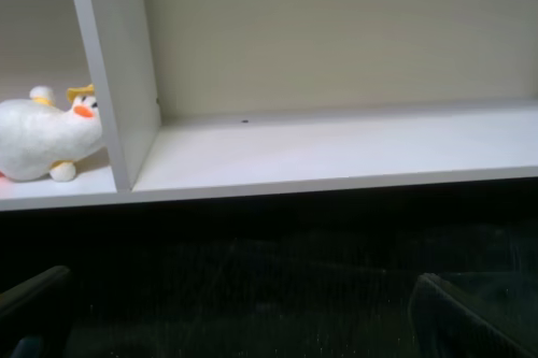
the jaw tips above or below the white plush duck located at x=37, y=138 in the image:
Below
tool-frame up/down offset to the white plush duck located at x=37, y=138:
Down by 0.052 metres
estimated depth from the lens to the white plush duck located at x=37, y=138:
0.315 metres
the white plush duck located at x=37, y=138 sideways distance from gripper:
Left by 0.190 metres
